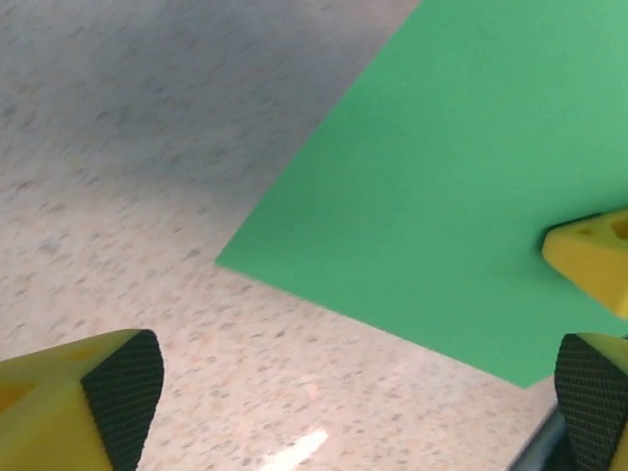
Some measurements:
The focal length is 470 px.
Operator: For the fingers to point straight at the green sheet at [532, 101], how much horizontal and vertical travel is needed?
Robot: 0.055 m right, 0.028 m up
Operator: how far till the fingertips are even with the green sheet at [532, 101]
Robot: 0.077 m
